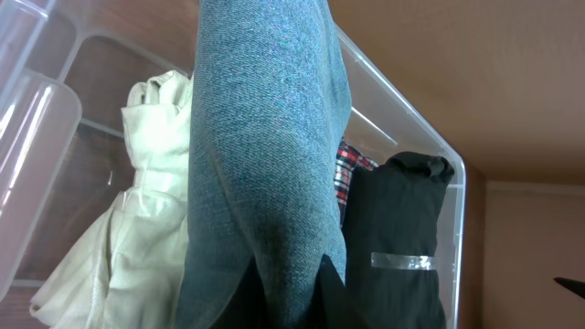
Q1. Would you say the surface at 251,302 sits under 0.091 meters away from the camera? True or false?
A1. True

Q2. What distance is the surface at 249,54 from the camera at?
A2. 0.092 meters

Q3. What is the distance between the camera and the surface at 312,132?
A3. 0.094 meters

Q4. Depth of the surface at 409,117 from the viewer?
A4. 0.272 meters

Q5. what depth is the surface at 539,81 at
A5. 0.426 meters

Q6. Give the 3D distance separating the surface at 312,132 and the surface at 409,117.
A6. 0.207 meters

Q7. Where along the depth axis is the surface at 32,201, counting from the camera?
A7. 0.177 meters

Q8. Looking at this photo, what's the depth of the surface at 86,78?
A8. 0.202 meters

